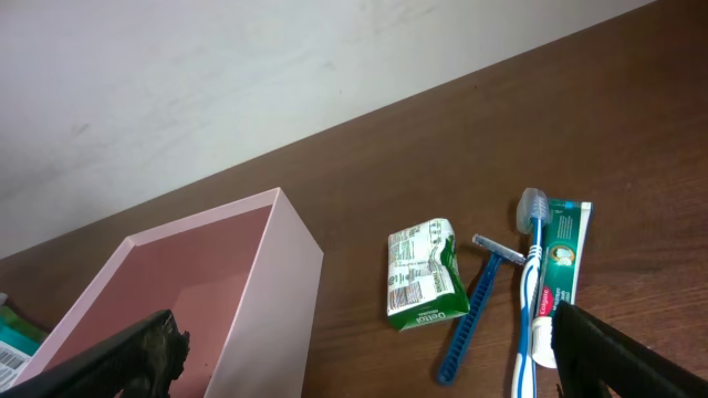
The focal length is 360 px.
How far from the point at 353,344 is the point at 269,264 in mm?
91

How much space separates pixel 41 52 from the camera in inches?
22.11

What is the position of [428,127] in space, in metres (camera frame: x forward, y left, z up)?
(0.493, -0.107, 0.096)

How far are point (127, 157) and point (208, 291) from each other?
0.413 metres

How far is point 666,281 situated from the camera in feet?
0.736

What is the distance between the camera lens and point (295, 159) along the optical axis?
23.09 inches

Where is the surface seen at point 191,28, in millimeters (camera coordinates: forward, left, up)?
(541, 241, 258)

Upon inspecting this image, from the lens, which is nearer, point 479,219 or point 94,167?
point 479,219

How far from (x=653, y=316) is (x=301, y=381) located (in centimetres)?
23.7

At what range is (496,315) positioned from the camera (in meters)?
0.251

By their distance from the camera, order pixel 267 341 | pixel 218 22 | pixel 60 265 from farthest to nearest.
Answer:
pixel 60 265 → pixel 218 22 → pixel 267 341

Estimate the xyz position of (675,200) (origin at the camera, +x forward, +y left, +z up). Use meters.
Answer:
(0.264, -0.241, -0.002)

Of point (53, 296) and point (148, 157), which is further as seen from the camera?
point (148, 157)

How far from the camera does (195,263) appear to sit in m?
0.397

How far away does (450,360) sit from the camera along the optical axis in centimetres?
23.3

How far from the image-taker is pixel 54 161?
67.5 centimetres

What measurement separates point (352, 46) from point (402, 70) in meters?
0.088

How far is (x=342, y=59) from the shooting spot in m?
0.567

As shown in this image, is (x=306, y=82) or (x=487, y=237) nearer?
(x=487, y=237)

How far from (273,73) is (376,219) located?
1.094 feet

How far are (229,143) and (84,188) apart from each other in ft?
1.070

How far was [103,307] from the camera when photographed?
0.329 m

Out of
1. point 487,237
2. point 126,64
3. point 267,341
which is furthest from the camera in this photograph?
point 126,64
